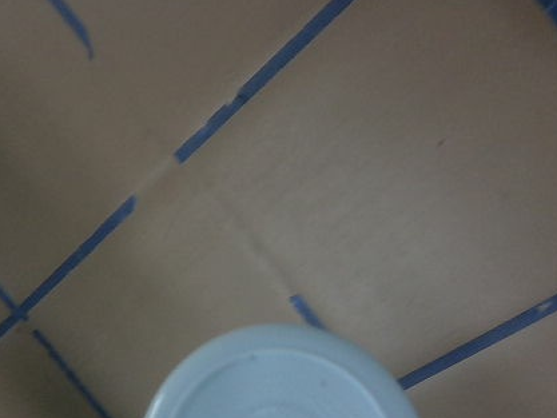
- depth to pixel (517, 52): 39 centimetres.
- depth to pixel (473, 299): 42 centimetres.
- depth to pixel (43, 266): 47 centimetres.
- depth to pixel (529, 247): 41 centimetres.
- depth to pixel (107, 190): 45 centimetres.
- depth to pixel (266, 188): 43 centimetres.
